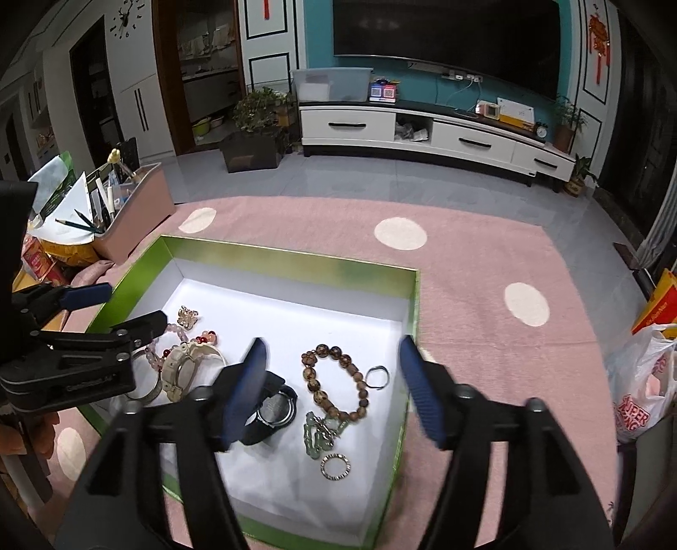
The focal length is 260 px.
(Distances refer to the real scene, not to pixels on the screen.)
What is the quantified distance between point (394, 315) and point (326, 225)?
6.98 inches

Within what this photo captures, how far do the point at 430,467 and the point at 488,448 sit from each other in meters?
0.154

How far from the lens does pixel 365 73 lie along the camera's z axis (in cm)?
119.7

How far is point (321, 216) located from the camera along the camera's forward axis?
0.379 meters

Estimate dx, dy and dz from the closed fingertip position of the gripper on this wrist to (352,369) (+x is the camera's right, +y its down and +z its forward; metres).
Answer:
(0.014, 0.045, 0.084)

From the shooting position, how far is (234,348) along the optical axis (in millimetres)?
233

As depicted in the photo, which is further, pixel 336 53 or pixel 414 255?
pixel 336 53

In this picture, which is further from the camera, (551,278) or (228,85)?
(228,85)

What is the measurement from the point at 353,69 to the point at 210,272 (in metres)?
1.537

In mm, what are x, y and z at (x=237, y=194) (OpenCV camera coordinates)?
(-559, -457, 1370)

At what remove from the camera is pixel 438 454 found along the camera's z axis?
16.0 cm

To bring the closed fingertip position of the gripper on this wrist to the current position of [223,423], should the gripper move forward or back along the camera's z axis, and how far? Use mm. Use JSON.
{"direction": "back", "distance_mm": 66}

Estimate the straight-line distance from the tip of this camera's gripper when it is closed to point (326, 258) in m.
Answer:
0.097

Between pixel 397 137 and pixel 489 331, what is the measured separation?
5.235ft

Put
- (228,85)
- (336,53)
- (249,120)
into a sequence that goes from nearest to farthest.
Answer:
(336,53), (249,120), (228,85)

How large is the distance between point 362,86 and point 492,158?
3.186 feet

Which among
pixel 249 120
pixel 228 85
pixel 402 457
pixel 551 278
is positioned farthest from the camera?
pixel 228 85

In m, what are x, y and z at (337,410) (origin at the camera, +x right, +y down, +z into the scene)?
(0.002, 0.107, 0.186)

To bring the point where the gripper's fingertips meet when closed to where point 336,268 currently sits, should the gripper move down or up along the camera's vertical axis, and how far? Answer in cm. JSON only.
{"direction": "up", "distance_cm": 4.2}

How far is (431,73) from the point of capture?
1320 millimetres

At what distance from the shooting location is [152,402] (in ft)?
0.604

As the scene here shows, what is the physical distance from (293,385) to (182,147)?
2.796 meters

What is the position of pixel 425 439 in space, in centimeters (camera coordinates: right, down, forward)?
(7.3, 13.3, 17.1)

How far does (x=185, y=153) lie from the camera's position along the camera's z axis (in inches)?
83.56

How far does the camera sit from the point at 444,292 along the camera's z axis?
27.4 cm

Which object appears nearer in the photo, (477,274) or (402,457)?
(402,457)

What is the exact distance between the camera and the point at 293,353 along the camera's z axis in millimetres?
230
